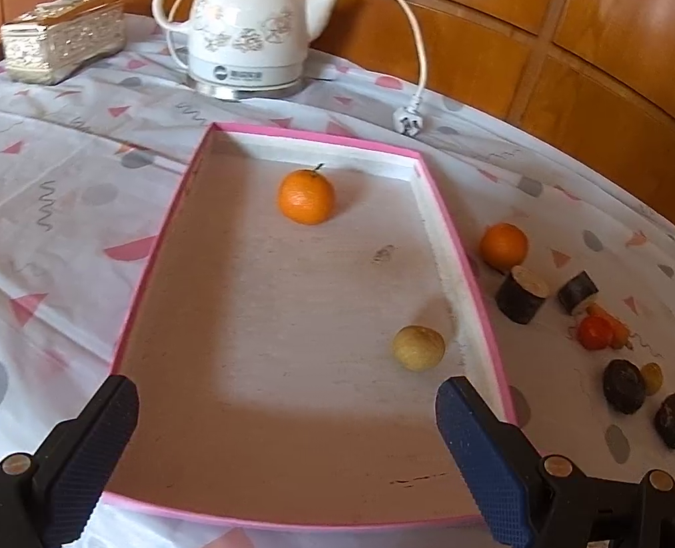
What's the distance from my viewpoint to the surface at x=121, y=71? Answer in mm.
Maybe 443 mm.
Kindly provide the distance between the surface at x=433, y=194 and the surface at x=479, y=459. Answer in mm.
248 mm
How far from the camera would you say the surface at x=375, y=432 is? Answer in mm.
Close to 191 mm.
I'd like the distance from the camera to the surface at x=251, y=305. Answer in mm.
The depth is 228 mm.
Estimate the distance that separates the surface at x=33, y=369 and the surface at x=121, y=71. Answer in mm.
The distance is about 446 mm.
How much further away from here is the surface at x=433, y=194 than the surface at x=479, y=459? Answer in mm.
The surface at x=433, y=194 is farther by 222 mm.
